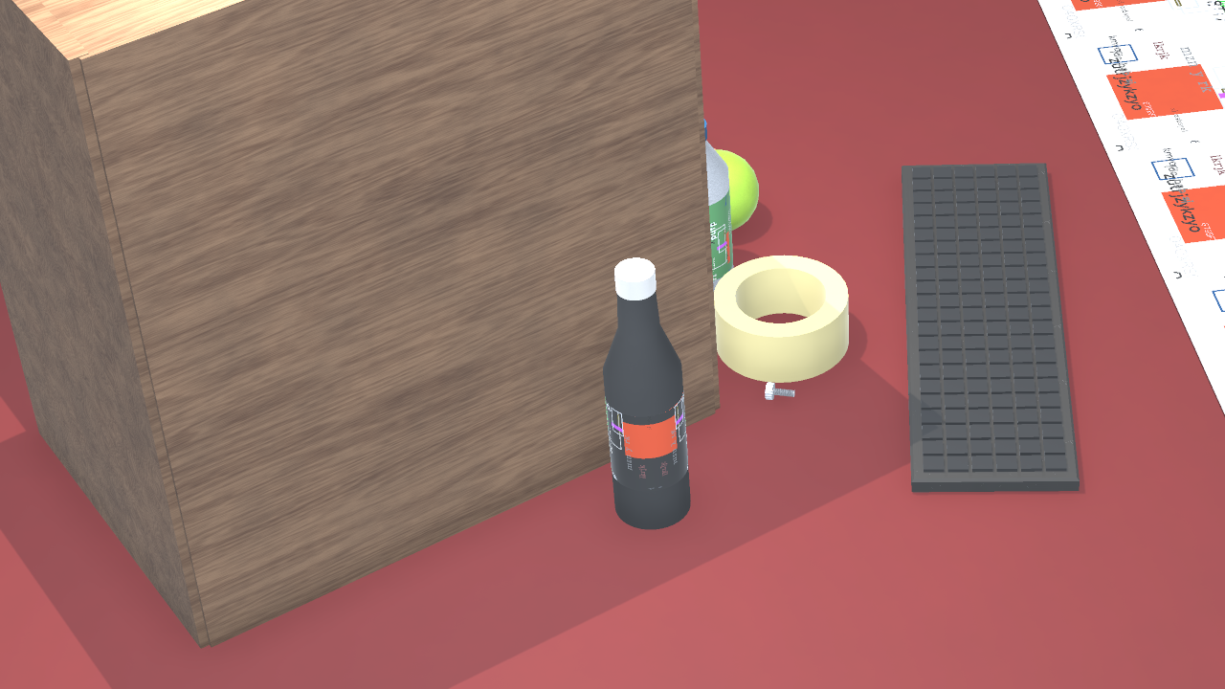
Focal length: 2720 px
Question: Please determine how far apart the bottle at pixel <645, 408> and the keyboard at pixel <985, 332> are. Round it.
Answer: Around 0.4 m, point to point.

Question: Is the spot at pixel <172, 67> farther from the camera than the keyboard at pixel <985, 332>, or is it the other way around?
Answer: The keyboard at pixel <985, 332> is the farther one.

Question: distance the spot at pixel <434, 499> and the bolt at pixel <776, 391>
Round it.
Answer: They're about 0.3 m apart.

